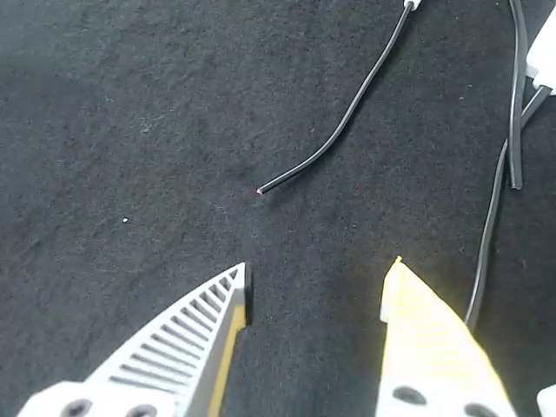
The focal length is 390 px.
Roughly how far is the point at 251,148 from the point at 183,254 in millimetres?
62

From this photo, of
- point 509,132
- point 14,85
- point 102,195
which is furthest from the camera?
point 14,85

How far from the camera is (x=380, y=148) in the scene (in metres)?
0.19

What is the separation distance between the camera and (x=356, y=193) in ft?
0.60

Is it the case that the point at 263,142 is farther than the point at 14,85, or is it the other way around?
the point at 14,85

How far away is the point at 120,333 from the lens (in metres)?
0.18

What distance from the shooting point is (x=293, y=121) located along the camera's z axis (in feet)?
0.66

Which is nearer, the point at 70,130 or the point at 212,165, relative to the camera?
the point at 212,165

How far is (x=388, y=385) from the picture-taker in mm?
77

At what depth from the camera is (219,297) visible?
0.11 m

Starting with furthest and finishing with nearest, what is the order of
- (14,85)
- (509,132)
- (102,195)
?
(14,85)
(102,195)
(509,132)

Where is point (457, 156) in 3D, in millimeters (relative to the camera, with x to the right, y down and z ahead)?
(87, -21, 182)

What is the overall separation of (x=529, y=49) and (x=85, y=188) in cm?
23.3

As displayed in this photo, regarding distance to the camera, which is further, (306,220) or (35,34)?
(35,34)

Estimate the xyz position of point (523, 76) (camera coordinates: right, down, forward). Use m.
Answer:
(0.121, -0.060, 0.187)

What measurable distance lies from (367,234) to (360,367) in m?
0.06

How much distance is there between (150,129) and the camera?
212mm

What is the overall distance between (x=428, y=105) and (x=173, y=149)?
0.424 feet

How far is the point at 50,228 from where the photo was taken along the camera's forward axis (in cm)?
20.4

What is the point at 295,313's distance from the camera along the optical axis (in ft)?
0.57

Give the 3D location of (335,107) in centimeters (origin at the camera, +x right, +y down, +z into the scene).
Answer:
(3.4, -4.8, 19.9)

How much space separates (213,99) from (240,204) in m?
0.06

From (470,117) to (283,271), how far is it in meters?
0.11
